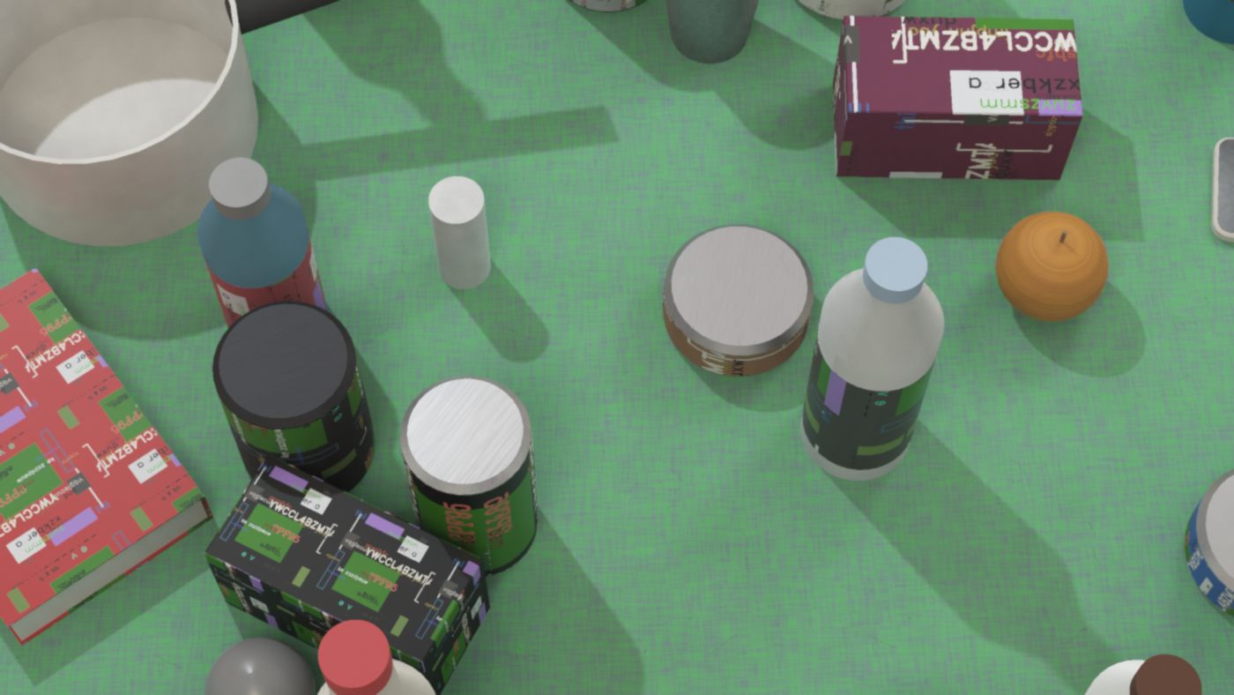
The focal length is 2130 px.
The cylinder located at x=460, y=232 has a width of 1 inch.
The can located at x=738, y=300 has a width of 3 inches.
